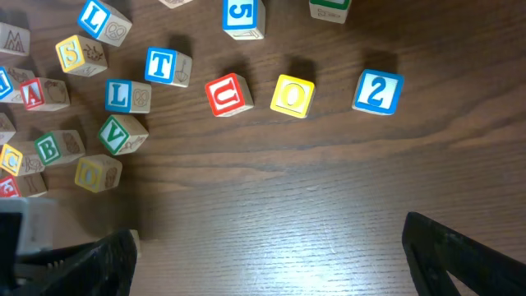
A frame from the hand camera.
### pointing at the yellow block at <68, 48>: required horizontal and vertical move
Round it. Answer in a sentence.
The lateral and vertical move bringing the gripper in line with the yellow block at <68, 48> is 19 centimeters to the left and 5 centimeters up.

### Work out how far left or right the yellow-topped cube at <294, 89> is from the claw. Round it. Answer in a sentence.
Laterally, the yellow-topped cube at <294, 89> lies away from the gripper tips by 3 centimeters to the right.

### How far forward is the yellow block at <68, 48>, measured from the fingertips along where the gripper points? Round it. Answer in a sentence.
Projected onto the approach axis, the distance from the fingertips to the yellow block at <68, 48> comes to 21 centimeters.

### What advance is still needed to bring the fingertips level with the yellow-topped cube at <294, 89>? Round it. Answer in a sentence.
Along the gripper's pointing direction, the yellow-topped cube at <294, 89> lies ahead of the fingertips by 14 centimeters.

